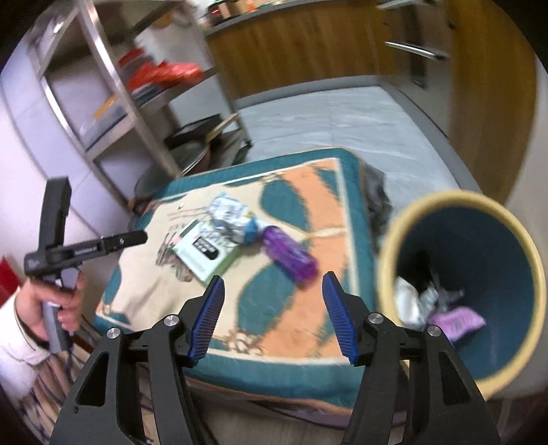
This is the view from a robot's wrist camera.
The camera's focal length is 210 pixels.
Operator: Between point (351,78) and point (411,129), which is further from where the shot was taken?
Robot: point (351,78)
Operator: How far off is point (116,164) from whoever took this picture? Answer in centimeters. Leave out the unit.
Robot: 64.9
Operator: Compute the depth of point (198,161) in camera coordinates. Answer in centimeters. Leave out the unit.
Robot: 60.7
